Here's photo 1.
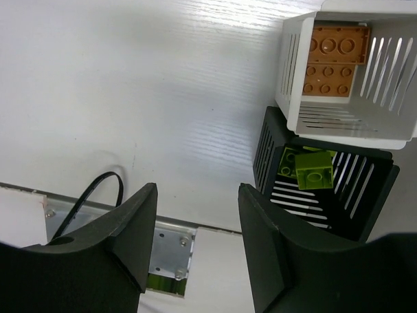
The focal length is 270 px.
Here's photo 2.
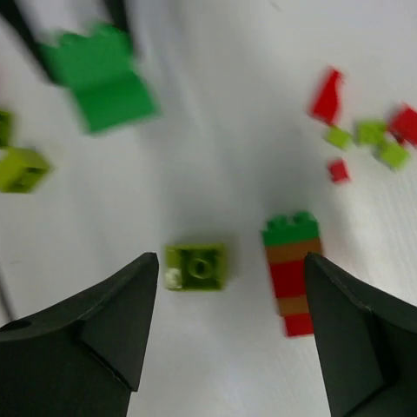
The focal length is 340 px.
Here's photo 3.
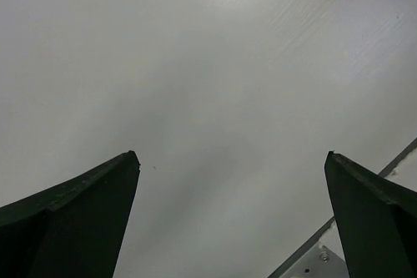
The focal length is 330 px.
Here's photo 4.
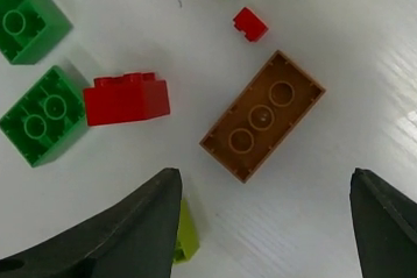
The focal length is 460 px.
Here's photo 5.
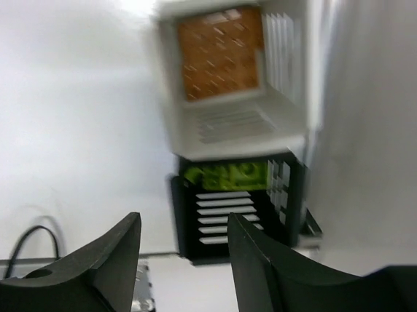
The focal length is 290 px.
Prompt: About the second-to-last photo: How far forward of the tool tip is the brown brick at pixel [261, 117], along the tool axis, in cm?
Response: about 7 cm

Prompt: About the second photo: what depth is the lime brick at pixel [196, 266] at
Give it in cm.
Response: about 24 cm

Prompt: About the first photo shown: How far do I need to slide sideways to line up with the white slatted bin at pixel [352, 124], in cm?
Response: 12 cm right

